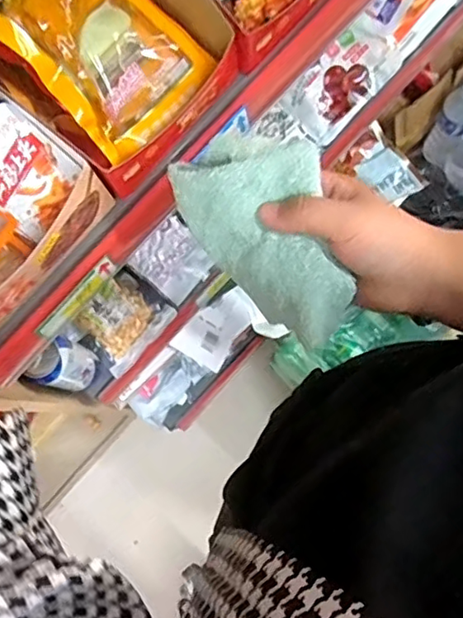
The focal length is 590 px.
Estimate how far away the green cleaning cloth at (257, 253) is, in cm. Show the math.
Endpoints: (247, 134), (306, 349)
Actual span ≈ 14.7 cm
Span in pixels = √((306 - 247)² + (349 - 134)²) = 223 px
Distance = focal length · actual span / span in pixels = 590 · 14.7 / 223 = 38.9 cm
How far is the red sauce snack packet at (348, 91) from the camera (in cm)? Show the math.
Endpoints: (385, 37), (301, 127)
Actual span ≈ 18.4 cm
Span in pixels = √((385 - 301)² + (127 - 37)²) = 123 px
Distance = focal length · actual span / span in pixels = 590 · 18.4 / 123 = 88.3 cm
